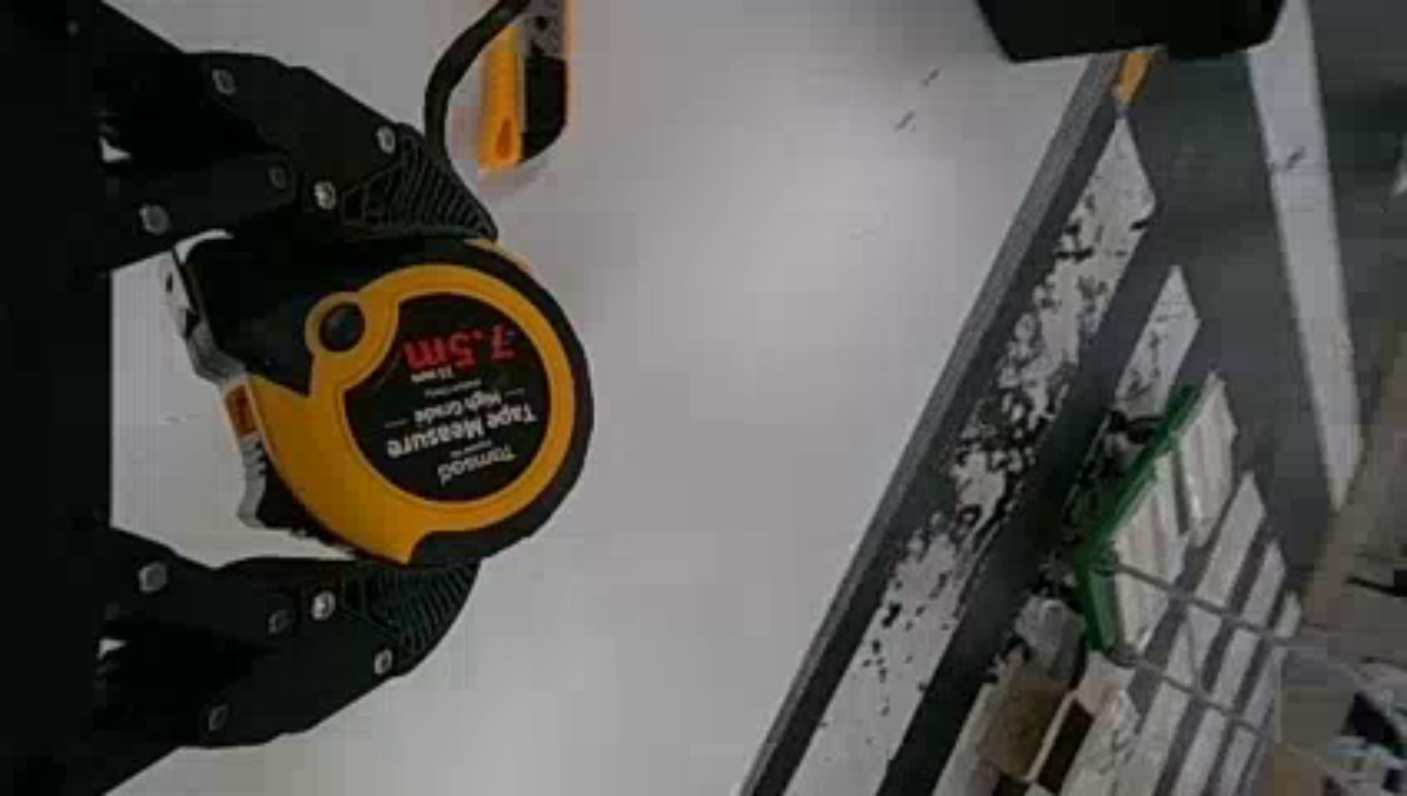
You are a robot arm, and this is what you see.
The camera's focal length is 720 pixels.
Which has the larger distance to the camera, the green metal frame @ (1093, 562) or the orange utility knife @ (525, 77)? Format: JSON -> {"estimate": "green metal frame"}
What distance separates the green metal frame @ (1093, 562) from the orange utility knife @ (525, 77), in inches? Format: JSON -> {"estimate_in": 88.9}
